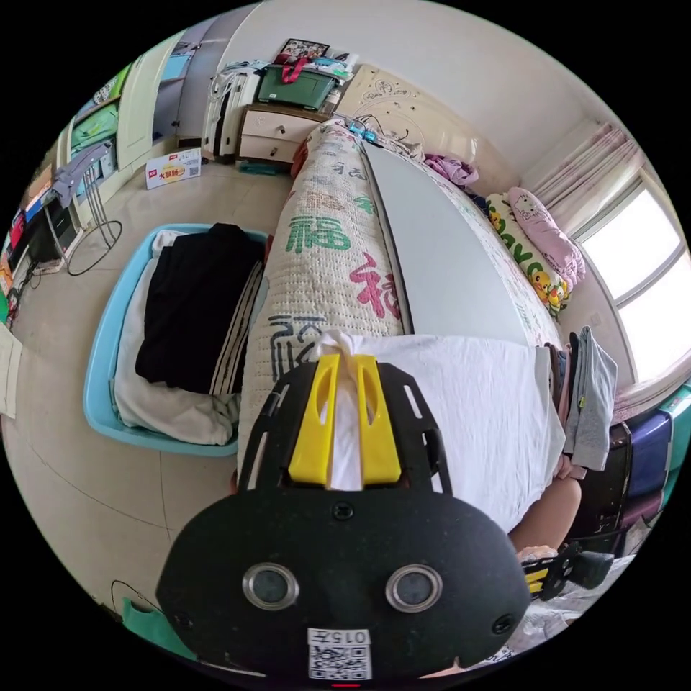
- Please report the distance between the lens and point (x=464, y=354). Give it in inches.
- 9.6 in.
- Could you check which is nearer to the camera, point (x=297, y=185) or point (x=508, y=216)?
- Point (x=297, y=185).
- Is point (x=477, y=302) out past 7.6 in from the camera? (Y/N)
- Y.
- Depth reading at point (x=366, y=258) in inches?
- 11.8 in.
- depth from camera for point (x=313, y=271)
Give it in inches.
- 9.9 in.
- camera to point (x=356, y=324) distance pls
Give it in inches.
- 9.4 in.
